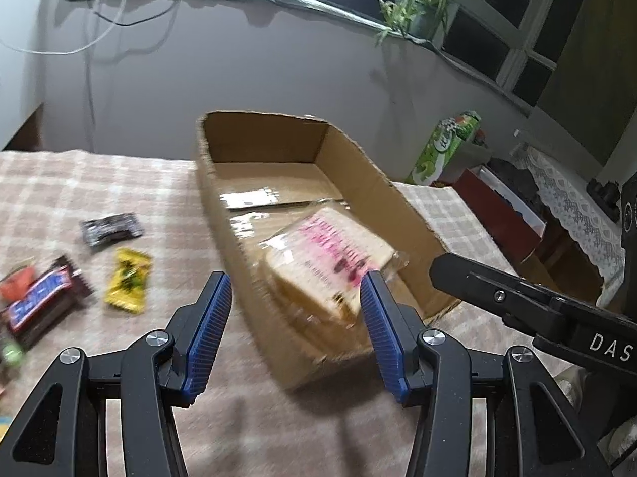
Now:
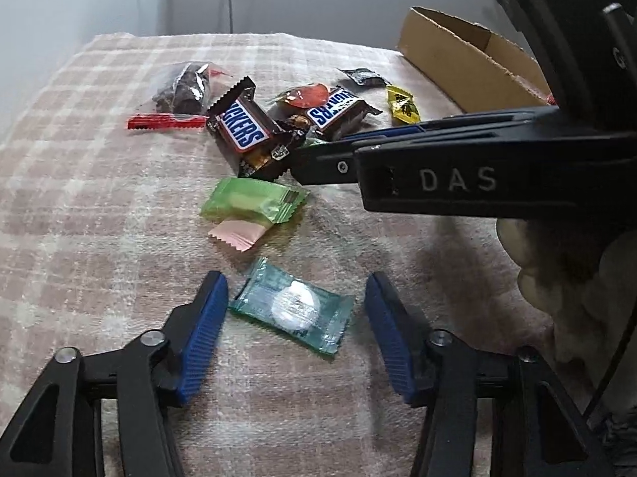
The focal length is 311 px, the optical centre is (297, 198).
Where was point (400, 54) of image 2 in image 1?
[195, 167]
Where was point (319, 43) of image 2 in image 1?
[106, 163]
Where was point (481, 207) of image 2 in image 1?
on the gripper
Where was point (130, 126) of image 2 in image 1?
out of view
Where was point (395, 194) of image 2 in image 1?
moved
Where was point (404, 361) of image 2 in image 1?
on the gripper
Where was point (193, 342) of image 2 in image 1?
on the gripper
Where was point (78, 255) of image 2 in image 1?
out of view
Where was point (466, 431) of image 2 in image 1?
on the gripper
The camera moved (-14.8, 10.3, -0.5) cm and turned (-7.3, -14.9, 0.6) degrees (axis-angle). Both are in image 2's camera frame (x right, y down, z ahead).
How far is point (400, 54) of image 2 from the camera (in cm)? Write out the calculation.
In image 1: (195, 167)
Lens distortion: too large to triangulate
Depth: about 33.6 cm
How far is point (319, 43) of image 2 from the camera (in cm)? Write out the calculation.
In image 1: (106, 163)
Lens distortion: too large to triangulate
Depth: about 31.8 cm
